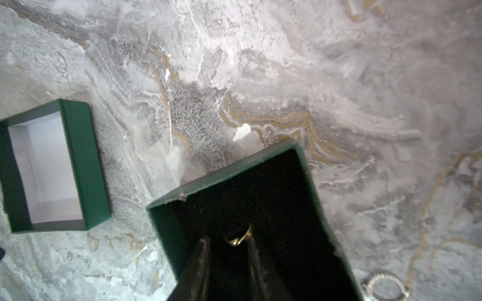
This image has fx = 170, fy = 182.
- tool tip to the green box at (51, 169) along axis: 5.9 centimetres.
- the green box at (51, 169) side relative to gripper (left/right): Left.
